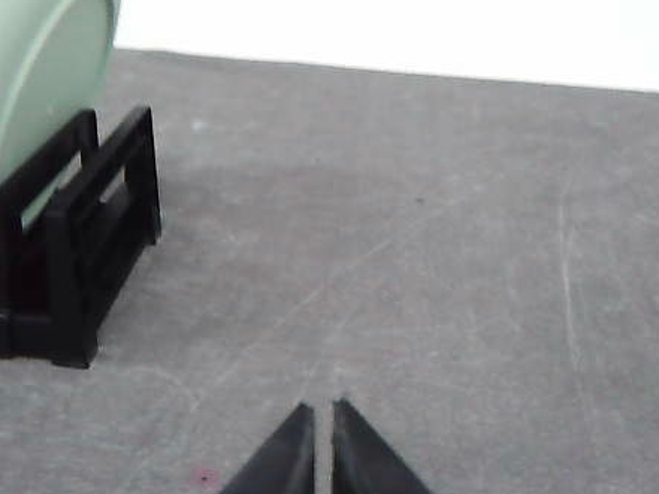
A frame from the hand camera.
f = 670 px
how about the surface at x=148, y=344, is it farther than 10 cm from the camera yes
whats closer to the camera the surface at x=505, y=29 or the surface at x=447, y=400 the surface at x=447, y=400
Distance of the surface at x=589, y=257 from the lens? 40.6 cm
